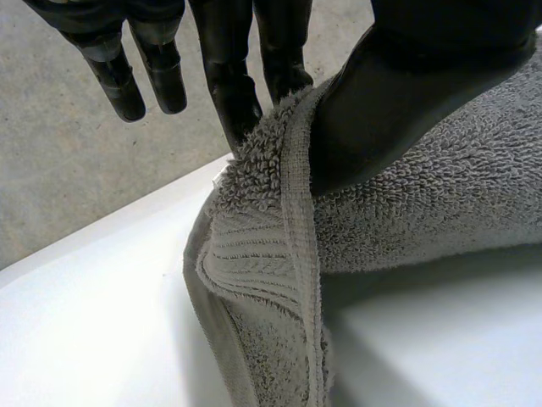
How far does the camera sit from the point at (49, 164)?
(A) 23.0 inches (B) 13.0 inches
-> A
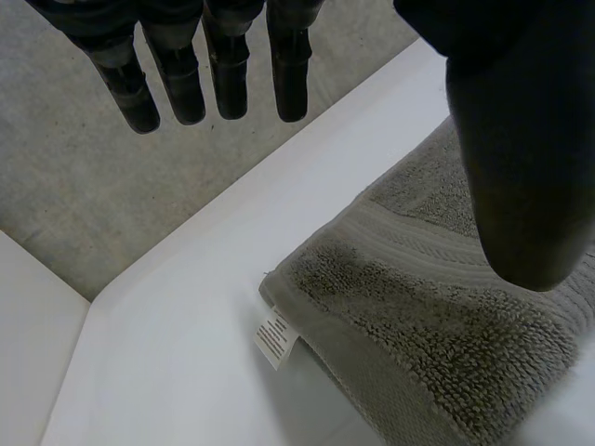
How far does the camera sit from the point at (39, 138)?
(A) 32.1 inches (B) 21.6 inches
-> B
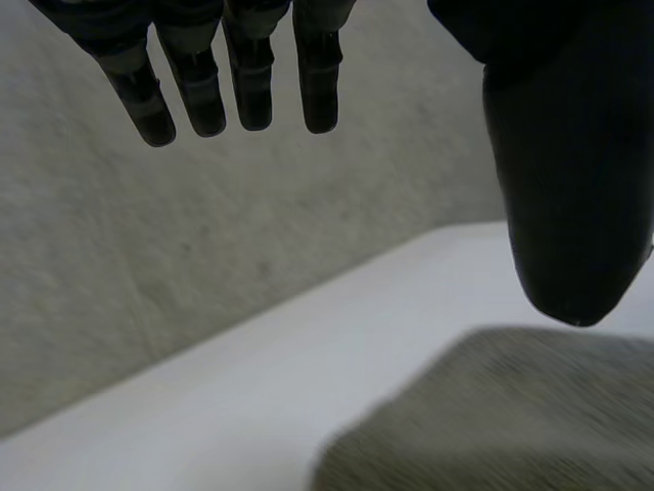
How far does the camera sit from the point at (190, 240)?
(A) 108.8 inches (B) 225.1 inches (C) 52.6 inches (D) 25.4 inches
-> D
